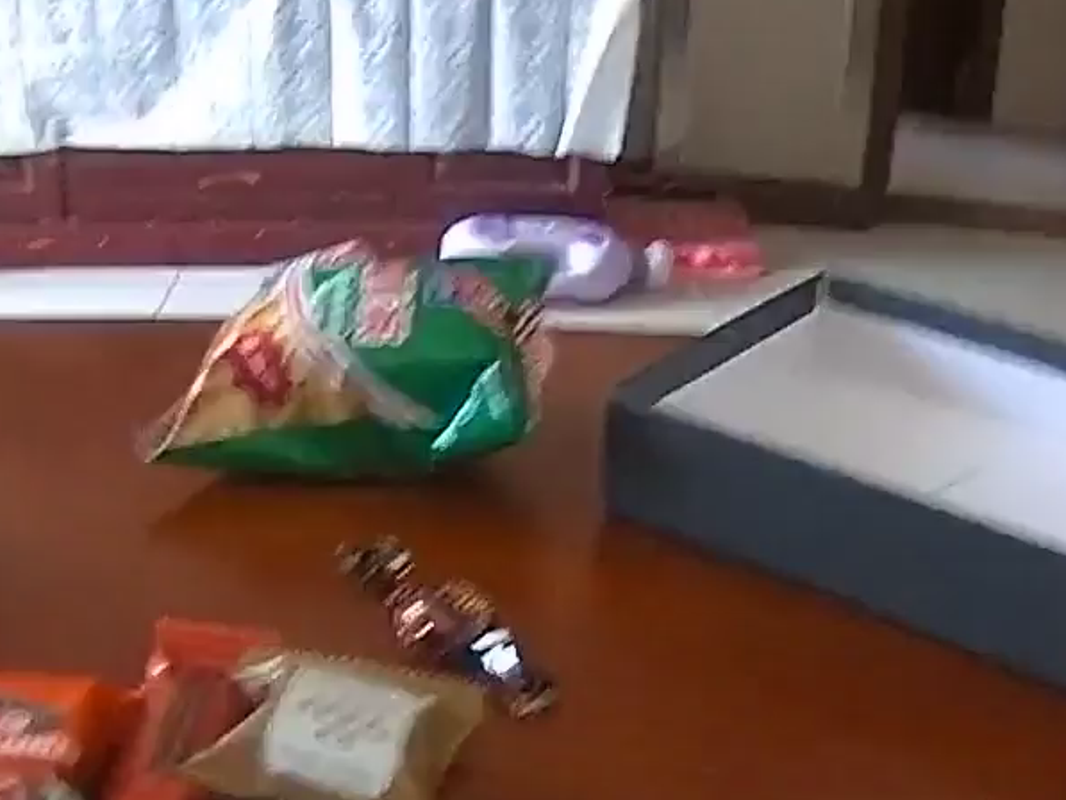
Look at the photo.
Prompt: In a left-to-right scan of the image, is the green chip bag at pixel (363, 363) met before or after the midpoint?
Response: Before.

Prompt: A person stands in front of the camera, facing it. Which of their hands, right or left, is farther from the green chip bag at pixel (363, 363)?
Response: Left.

